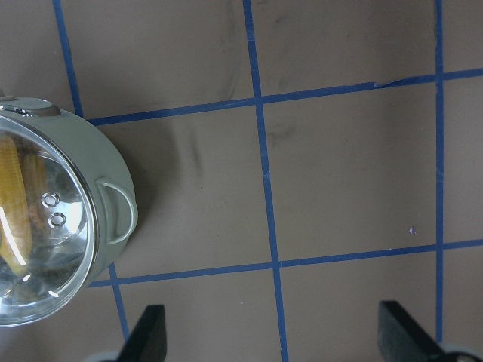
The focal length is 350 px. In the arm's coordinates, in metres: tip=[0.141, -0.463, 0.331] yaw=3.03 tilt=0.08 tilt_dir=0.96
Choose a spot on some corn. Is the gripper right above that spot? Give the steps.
Corn: at (16, 248)
Spot straight below the gripper: (261, 184)
Offset right in the picture ≈ -0.299 m
Offset up in the picture ≈ -0.062 m
Picture right, in the arm's axes = (cos(yaw), sin(yaw)) = (cos(3.03), sin(3.03)) = (-0.994, 0.111)
Picture up, in the arm's axes = (-sin(yaw), cos(yaw)) = (-0.111, -0.994)
Move = offset right × picture right + offset up × picture up = -0.299 × (-0.994, 0.111) + (-0.062) × (-0.111, -0.994) = (0.304, 0.028) m
Target = tip + move = (0.141, -0.463) + (0.304, 0.028) = (0.445, -0.435) m
Length of the move = √(0.304² + 0.028²) = 0.305 m
Lined up (within 0.02 m)? 0.305 ≥ 0.02, so no
